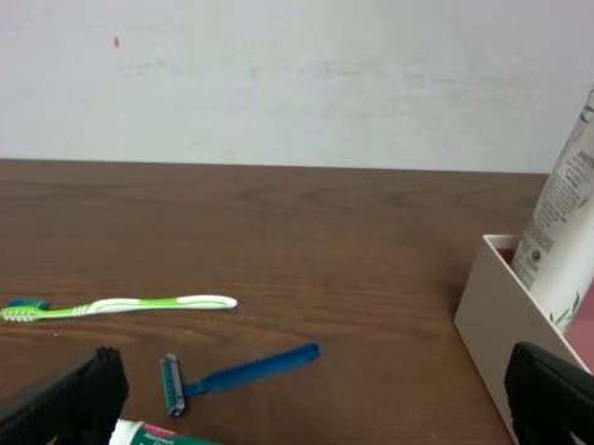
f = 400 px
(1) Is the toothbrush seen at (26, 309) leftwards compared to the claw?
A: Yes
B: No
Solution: A
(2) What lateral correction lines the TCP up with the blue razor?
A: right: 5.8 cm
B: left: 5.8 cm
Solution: B
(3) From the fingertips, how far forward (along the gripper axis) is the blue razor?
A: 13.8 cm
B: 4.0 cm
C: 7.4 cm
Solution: A
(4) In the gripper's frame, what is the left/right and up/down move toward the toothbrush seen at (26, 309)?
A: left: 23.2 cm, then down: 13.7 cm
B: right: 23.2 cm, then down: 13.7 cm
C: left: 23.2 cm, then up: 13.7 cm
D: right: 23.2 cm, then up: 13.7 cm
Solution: A
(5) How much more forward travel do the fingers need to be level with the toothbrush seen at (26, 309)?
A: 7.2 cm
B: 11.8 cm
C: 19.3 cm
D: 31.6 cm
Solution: C
